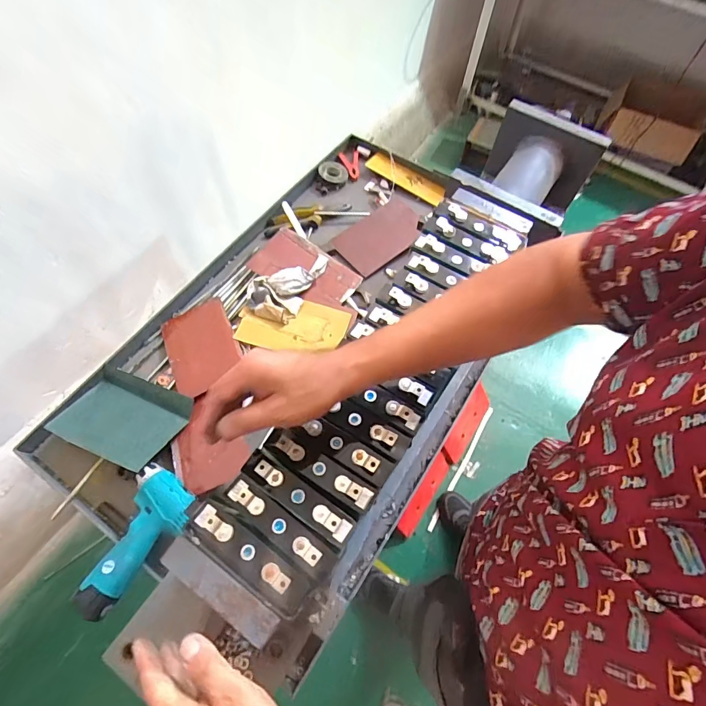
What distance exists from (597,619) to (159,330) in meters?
0.842

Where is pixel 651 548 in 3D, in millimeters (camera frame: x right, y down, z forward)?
(136, 89, 186)

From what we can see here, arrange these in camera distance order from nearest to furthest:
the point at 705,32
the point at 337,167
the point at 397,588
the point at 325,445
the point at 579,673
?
the point at 579,673 < the point at 325,445 < the point at 337,167 < the point at 397,588 < the point at 705,32

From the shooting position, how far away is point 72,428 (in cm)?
69.4

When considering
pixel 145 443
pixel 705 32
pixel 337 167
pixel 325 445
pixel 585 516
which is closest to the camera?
pixel 585 516

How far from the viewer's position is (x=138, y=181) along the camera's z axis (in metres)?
1.116

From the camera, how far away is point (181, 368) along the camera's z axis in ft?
2.531

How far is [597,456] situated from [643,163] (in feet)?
8.544

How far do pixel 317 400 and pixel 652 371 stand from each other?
24.1 centimetres

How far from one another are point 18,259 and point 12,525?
2.689ft

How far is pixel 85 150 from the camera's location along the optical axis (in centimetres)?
95.7

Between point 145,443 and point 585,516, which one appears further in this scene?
point 145,443

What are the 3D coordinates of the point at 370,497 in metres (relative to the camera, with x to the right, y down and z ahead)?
(0.019, 0.154, 0.436)

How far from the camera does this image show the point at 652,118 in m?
2.098

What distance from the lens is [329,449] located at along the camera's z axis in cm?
45.4

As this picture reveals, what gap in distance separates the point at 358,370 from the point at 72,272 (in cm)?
103.7

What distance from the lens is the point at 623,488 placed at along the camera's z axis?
0.701 ft

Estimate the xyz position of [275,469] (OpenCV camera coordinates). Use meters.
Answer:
(-0.082, 0.124, 0.436)

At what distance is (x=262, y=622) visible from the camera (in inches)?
14.97

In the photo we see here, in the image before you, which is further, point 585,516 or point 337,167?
point 337,167

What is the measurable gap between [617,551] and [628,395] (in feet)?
0.282

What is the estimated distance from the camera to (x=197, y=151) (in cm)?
120.1

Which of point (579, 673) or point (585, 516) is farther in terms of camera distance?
point (585, 516)
